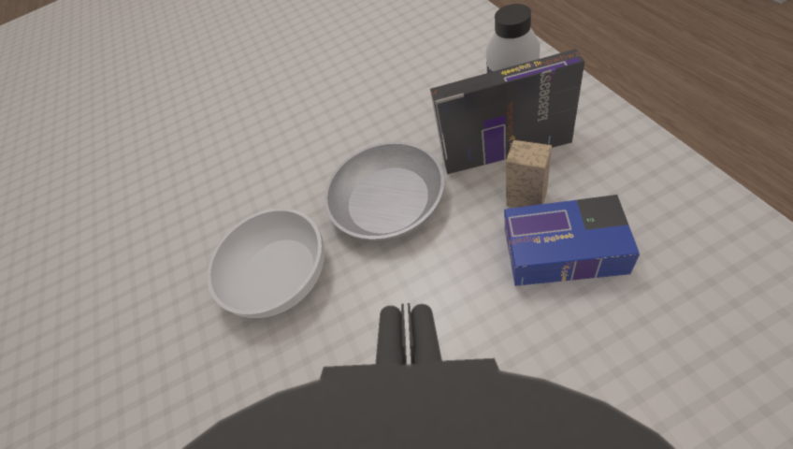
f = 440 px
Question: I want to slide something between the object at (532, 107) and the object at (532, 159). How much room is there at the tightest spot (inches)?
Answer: 1.3 inches.

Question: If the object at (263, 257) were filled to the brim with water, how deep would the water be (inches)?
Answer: 1.1 inches.

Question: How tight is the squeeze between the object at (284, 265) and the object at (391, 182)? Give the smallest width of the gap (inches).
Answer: 0.6 inches.

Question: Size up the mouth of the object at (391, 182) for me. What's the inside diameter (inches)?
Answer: 4.2 inches.

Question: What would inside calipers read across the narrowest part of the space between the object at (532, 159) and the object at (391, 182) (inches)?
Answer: 2.1 inches.

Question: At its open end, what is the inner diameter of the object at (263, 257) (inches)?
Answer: 3.8 inches.

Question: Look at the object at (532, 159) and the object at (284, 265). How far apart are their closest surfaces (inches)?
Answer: 6.3 inches.

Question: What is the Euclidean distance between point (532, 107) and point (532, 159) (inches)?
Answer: 2.4 inches.

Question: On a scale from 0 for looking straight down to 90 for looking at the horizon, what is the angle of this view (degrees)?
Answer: 36°.

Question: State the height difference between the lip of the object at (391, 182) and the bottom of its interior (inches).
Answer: 0.7 inches.

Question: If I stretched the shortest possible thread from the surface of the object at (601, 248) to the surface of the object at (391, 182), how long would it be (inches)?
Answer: 2.2 inches.

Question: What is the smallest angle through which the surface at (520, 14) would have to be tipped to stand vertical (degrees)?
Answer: 90°.

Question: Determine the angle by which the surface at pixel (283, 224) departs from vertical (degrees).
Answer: 32°.

